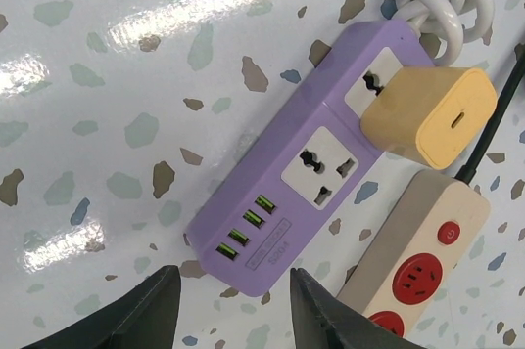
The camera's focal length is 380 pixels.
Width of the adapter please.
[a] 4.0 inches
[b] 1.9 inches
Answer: b
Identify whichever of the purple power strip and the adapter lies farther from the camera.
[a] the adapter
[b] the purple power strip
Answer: b
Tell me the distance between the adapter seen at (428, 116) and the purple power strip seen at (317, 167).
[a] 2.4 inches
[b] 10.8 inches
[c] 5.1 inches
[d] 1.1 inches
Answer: a
